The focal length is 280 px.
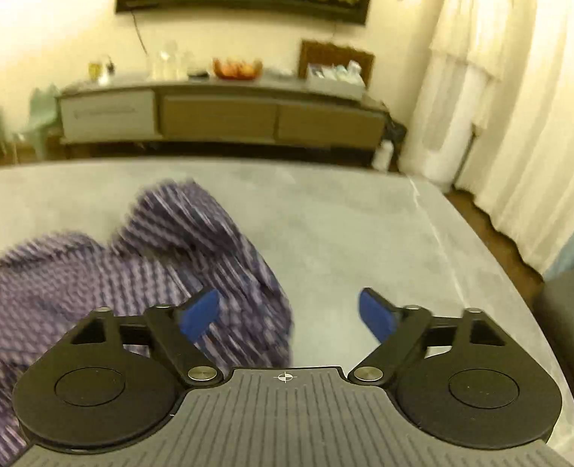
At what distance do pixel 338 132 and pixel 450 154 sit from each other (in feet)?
2.156

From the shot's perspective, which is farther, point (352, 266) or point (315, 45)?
point (315, 45)

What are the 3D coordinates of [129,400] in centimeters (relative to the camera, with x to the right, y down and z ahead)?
(-3.4, 3.6, 4.6)

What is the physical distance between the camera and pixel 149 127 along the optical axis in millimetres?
1181

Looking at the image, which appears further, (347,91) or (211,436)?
(347,91)

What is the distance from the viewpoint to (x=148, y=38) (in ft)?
3.683

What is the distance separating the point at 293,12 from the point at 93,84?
1126 mm

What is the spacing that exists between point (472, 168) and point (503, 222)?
363 mm

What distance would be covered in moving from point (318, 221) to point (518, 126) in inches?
52.18

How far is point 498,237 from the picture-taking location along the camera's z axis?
1230 millimetres

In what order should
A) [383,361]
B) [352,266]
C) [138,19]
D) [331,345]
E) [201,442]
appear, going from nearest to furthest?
[201,442], [383,361], [331,345], [352,266], [138,19]

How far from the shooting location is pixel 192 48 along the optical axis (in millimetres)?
1219

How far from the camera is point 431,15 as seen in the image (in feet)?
3.663

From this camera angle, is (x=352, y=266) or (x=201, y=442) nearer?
(x=201, y=442)

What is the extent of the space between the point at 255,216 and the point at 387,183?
29.6 cm

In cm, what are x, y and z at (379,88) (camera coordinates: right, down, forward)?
(55.7, -87.9, 146.9)

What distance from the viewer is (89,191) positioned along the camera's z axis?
381 millimetres

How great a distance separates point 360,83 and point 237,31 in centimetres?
72.1

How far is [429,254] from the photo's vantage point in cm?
37.9

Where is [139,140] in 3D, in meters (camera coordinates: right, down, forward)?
(-0.743, -0.465, 1.212)

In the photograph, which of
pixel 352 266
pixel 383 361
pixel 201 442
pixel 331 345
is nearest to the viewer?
pixel 201 442

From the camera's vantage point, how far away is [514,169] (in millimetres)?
1032

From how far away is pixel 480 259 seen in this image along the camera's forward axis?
15.35 inches
